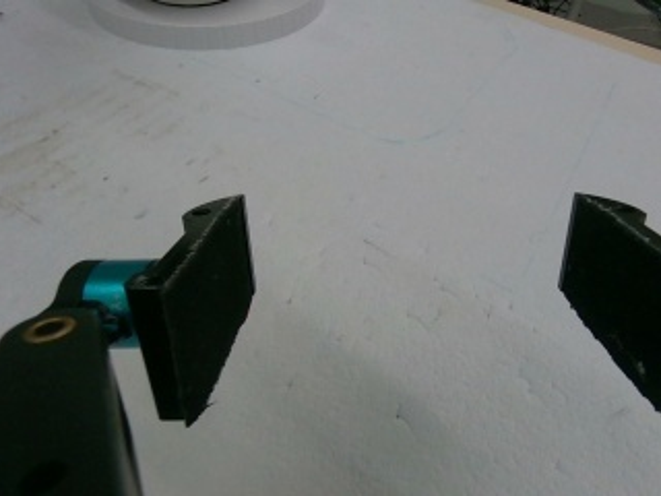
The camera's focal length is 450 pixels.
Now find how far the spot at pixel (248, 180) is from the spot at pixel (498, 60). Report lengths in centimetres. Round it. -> About 20 cm
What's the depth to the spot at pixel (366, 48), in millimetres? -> About 300 mm
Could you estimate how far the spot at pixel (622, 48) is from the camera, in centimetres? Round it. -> About 31 cm
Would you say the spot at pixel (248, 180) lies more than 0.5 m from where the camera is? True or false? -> False
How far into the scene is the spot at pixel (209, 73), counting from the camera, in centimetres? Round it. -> About 28 cm
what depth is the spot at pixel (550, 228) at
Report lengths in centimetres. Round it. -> About 20 cm
